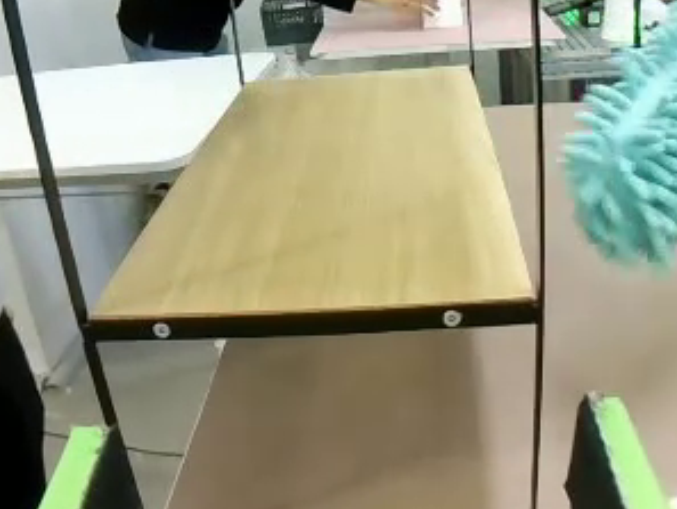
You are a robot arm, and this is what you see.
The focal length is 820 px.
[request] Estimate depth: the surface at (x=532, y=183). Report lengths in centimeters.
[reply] 84.4 centimeters or so.
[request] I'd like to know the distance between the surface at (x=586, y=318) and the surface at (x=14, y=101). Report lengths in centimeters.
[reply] Roughly 122.4 centimeters.
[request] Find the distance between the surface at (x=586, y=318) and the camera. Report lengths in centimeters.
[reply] The surface at (x=586, y=318) sits about 60.9 centimeters away.
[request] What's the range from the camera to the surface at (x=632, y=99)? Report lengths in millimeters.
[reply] Close to 451 millimeters.
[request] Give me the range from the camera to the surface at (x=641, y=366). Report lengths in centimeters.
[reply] The surface at (x=641, y=366) sits about 54.8 centimeters away.
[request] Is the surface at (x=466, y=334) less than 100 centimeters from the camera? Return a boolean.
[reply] True
